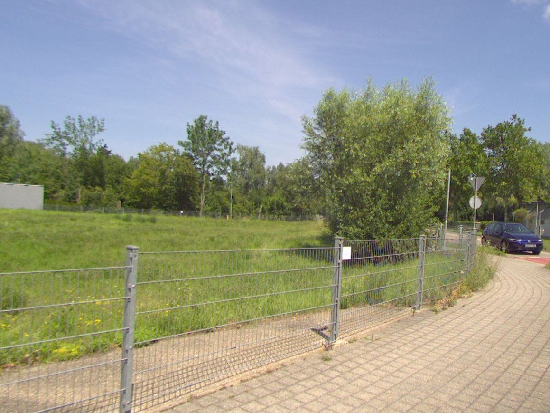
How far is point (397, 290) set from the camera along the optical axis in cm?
766

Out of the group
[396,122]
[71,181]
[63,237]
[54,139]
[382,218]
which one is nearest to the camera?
[382,218]

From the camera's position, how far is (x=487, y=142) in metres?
46.7

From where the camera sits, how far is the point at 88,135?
71.4 meters

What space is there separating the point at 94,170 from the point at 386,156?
65.5 metres

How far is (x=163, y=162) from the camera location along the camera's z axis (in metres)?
66.3

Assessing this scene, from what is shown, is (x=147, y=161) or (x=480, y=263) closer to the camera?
(x=480, y=263)

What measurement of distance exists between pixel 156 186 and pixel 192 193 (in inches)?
250

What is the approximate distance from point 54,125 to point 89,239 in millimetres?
49510

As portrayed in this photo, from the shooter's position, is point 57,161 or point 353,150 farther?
point 57,161

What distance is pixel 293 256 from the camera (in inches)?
754

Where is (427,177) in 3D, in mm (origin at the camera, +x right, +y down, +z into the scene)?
(5622, -1022, 16834)

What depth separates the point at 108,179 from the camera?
78.1 meters

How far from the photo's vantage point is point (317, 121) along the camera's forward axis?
1955 centimetres

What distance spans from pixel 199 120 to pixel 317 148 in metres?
50.0

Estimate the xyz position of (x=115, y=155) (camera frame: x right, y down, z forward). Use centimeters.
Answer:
(-2563, -792, 8062)

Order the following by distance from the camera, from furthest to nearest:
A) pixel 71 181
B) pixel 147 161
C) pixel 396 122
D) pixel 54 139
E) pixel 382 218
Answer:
pixel 71 181
pixel 54 139
pixel 147 161
pixel 396 122
pixel 382 218

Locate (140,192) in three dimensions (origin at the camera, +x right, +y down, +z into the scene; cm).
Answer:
(-1850, -189, 6830)

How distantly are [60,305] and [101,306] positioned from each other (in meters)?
0.71

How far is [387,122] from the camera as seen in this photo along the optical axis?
17.5 metres

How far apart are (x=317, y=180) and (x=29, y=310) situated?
13.3 metres

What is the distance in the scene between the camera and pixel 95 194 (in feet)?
228

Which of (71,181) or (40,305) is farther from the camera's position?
(71,181)
